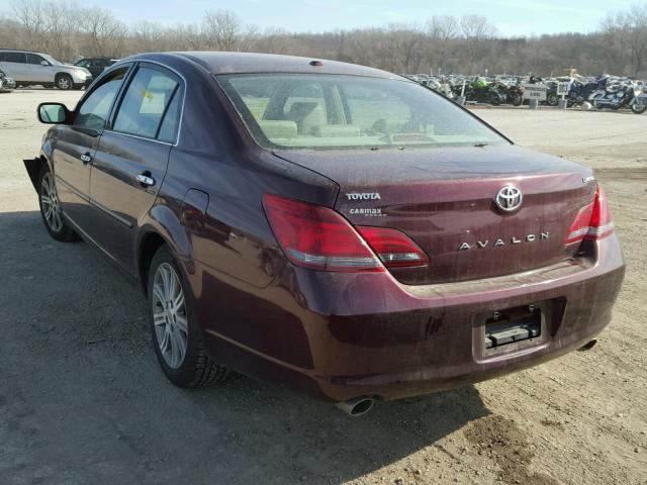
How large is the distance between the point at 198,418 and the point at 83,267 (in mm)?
2525

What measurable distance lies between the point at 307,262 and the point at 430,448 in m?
1.11

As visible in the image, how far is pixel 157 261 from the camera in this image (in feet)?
10.7

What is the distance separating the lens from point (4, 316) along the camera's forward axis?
159 inches

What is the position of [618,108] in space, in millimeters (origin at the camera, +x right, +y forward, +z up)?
(15389, 32500, 6995)

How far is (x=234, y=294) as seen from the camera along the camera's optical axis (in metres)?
2.56

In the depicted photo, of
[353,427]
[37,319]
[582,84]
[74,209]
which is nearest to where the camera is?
[353,427]

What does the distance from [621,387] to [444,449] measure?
3.85 ft

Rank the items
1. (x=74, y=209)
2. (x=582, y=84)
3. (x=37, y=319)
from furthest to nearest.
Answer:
(x=582, y=84) > (x=74, y=209) > (x=37, y=319)

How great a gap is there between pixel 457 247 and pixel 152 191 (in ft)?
5.36

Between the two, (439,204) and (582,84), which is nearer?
(439,204)

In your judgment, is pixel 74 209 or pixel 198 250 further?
pixel 74 209

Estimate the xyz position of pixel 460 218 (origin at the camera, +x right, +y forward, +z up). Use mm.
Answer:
(527, 2395, 91)

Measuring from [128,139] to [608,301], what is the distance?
2.71 metres

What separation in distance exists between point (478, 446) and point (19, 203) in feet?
20.4

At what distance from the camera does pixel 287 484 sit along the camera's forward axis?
2492mm

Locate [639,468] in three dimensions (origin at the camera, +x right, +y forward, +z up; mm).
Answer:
(1332, 2625, -953)

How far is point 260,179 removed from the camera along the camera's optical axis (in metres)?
2.48

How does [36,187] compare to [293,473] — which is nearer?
[293,473]

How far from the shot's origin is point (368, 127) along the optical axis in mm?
3328

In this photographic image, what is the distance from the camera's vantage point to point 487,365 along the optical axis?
2.48 meters

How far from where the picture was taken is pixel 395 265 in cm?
233

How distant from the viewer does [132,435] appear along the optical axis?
2.79 metres
